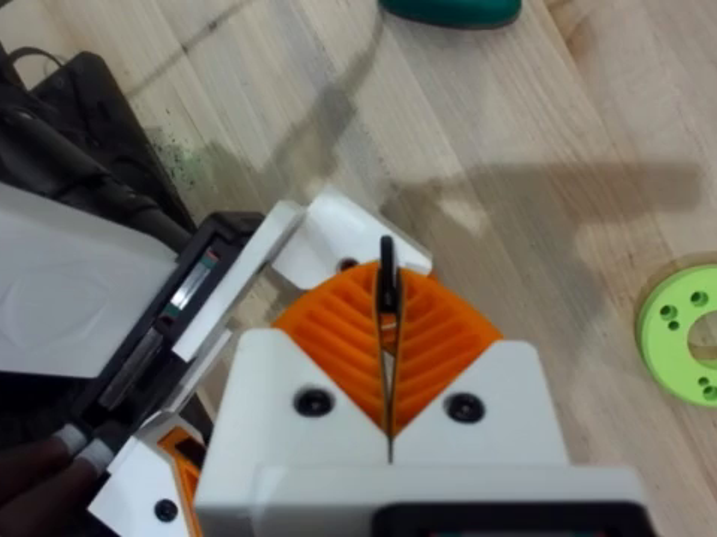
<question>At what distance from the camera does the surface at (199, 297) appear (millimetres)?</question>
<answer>204 mm.</answer>
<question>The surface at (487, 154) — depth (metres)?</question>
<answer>0.357 m.</answer>
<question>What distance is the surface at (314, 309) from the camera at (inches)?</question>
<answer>6.0 in.</answer>
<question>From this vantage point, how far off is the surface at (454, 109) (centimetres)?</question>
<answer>35.7 cm.</answer>
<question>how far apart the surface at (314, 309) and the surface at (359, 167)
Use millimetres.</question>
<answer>241 mm.</answer>
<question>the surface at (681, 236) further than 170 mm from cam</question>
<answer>Yes.</answer>
